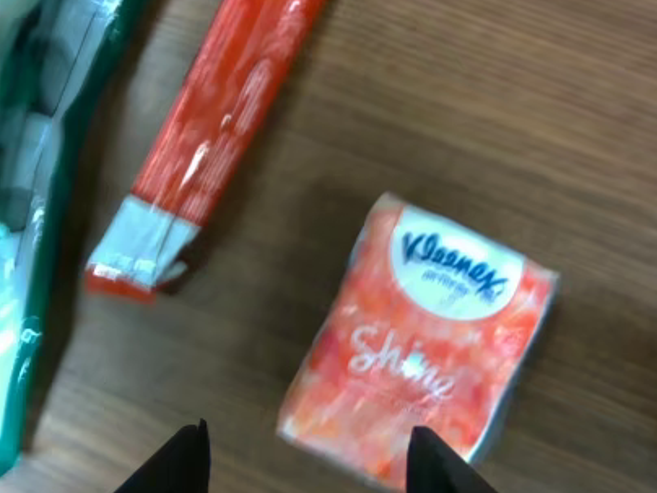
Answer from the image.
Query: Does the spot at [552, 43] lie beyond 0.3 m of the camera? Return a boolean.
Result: False
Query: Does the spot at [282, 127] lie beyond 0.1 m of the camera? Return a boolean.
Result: True
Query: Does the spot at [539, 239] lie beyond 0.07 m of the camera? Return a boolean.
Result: True
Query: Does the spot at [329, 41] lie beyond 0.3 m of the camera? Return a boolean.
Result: False
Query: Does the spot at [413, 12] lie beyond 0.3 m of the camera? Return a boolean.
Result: False
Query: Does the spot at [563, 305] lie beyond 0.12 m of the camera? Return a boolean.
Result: True
